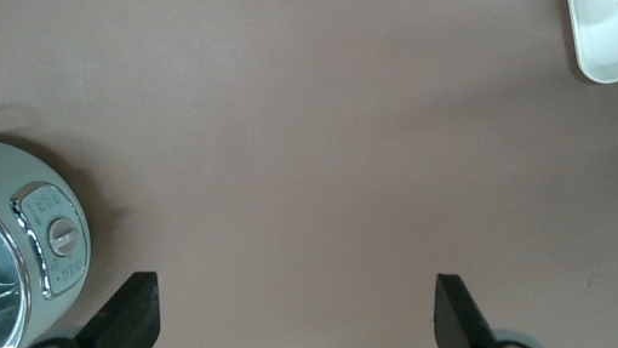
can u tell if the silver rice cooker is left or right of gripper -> Left
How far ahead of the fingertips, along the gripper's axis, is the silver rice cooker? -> Roughly 27.7 centimeters
